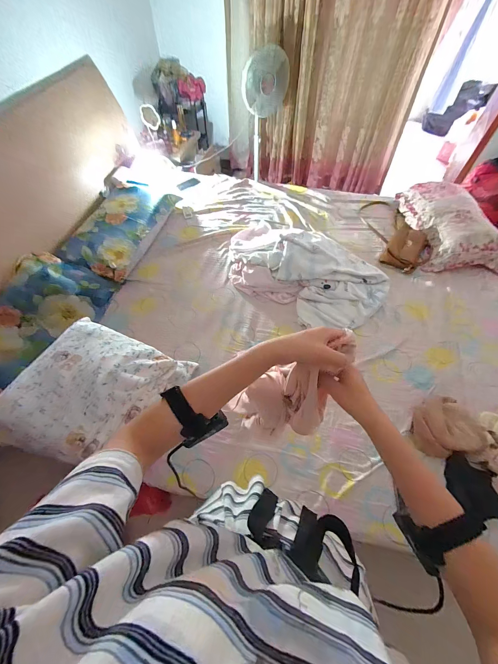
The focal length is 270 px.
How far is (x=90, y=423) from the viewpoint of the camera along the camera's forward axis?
0.790 metres

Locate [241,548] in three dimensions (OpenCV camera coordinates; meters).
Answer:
(-0.008, 0.250, 0.312)

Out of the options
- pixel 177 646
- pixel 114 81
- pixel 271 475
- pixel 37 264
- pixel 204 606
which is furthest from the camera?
pixel 114 81

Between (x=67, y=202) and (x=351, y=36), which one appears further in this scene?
(x=351, y=36)

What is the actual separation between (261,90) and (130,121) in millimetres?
997

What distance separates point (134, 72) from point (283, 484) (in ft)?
9.137

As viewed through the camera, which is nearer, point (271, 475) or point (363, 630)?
point (363, 630)

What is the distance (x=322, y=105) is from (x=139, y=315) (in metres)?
2.273

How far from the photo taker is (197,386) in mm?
352

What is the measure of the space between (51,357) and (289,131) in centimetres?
248.9

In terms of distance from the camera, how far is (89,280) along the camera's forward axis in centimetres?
123.6

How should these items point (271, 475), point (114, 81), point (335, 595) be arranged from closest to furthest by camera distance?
point (335, 595) < point (271, 475) < point (114, 81)

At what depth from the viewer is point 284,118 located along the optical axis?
2.204 metres

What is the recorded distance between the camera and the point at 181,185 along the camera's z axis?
177.8cm

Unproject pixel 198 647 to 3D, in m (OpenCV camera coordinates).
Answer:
(-0.032, 0.199, 0.170)

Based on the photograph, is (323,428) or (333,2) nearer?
(323,428)

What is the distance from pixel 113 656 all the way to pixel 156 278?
52.17 inches

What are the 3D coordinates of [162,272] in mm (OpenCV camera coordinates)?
(-436, -302, 1366)

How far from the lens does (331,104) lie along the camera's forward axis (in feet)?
7.130

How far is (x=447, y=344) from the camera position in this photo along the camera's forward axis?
1158mm

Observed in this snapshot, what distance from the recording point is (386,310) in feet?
4.096

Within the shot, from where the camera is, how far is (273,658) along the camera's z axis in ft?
0.614

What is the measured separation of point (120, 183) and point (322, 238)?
1.265 metres
